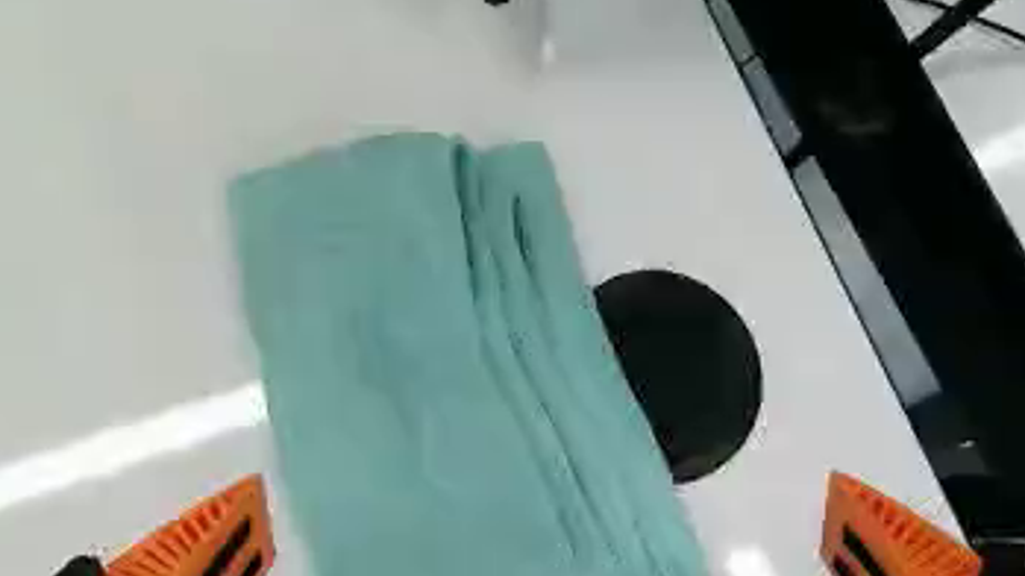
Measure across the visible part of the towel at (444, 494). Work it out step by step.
True size ≈ 13.5 cm
Opposite edges: (302, 537), (654, 433)
Size in the image = √((654 − 302)² + (537 − 433)²) = 367 px
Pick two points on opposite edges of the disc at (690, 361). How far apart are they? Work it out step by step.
True size ≈ 8.5 cm
Opposite edges: (647, 270), (734, 453)
Size in the image = √((734 − 647)² + (453 − 270)²) = 203 px
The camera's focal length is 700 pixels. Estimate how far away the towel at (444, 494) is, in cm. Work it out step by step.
Distance from the camera = focal length × true size / size in the image = 700 × 13.5 / 367 = 25.7 cm
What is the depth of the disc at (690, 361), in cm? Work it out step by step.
Distance from the camera = focal length × true size / size in the image = 700 × 8.5 / 203 = 29.3 cm
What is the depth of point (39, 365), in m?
0.264
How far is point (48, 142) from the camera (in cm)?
28.3
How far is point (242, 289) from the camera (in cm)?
28.0
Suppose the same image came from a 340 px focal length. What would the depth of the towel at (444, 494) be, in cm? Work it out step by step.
Distance from the camera = focal length × true size / size in the image = 340 × 13.5 / 367 = 12.5 cm
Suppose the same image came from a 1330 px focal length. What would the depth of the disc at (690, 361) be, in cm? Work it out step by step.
Distance from the camera = focal length × true size / size in the image = 1330 × 8.5 / 203 = 55.7 cm
